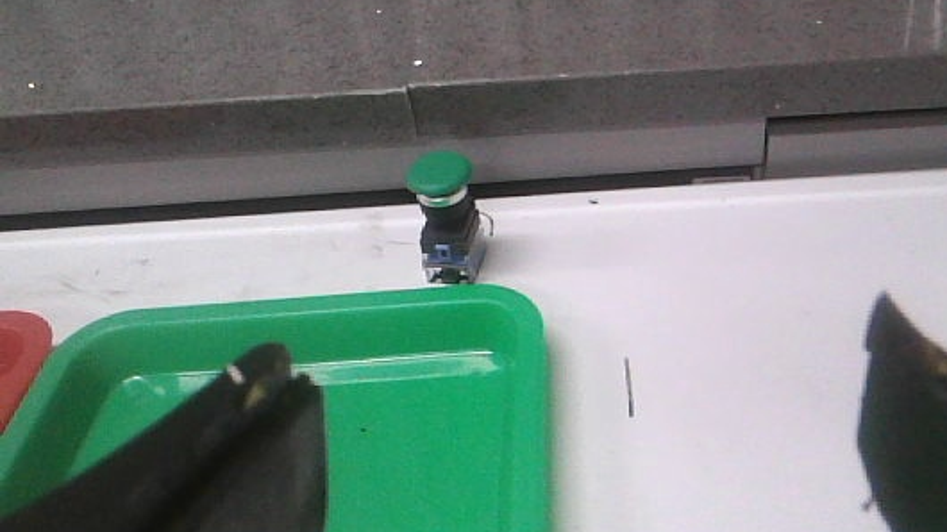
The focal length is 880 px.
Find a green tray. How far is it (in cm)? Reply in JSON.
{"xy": [431, 375], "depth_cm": 46.7}
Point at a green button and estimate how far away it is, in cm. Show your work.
Pixel: (442, 172)
Edges: (408, 174), (470, 174)
Size in pixels = 470 − 408 = 62 px
Physical size ≈ 3.5 cm
Depth = focal length × physical size / size in pixels = 880 × 3.5 / 62 = 49.7 cm
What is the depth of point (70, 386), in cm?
45.2
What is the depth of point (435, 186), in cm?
48.8
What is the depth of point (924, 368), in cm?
9.9
